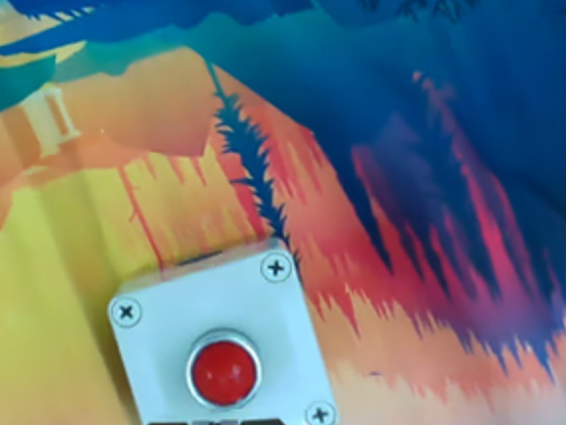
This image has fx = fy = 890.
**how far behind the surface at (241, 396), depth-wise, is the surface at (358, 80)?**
Approximately 8.5 centimeters.

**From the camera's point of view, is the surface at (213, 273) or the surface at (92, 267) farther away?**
The surface at (92, 267) is deeper.

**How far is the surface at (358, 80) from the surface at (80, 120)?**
Approximately 13.2 centimeters.

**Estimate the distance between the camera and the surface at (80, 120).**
It's about 41.7 centimeters away.

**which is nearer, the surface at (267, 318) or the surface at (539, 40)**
I'd say the surface at (267, 318).

